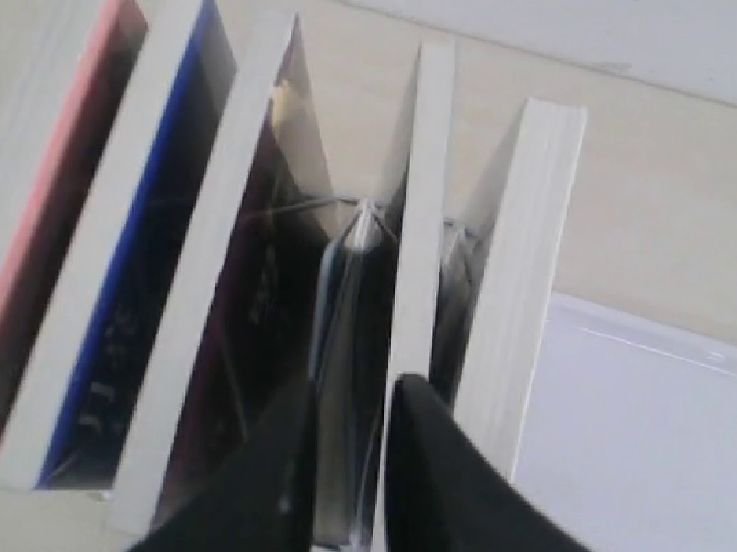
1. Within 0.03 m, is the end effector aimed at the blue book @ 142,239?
No.
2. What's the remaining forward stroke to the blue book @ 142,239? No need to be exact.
Approx. 0.08 m.
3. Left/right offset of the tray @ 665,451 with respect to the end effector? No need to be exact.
0.16 m right.
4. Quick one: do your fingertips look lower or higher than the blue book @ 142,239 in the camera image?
Lower.
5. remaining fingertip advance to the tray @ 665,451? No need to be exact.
Approx. 0.20 m.
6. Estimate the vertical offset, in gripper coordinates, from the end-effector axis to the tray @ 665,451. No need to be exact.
0.16 m down.
